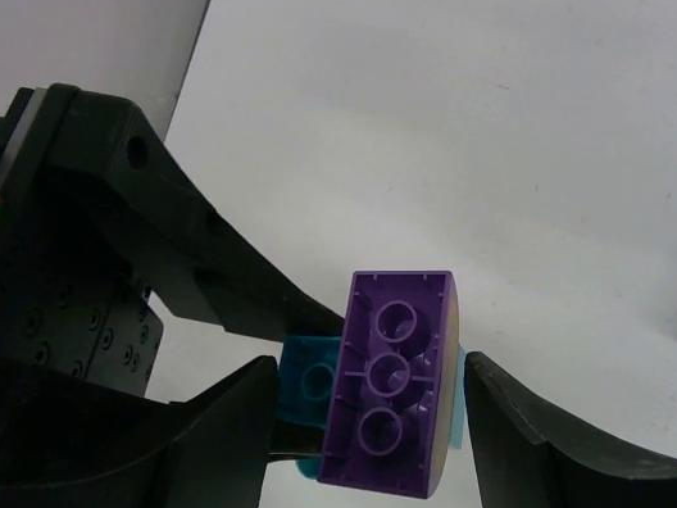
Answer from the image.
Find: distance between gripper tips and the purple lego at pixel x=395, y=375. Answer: around 8 mm
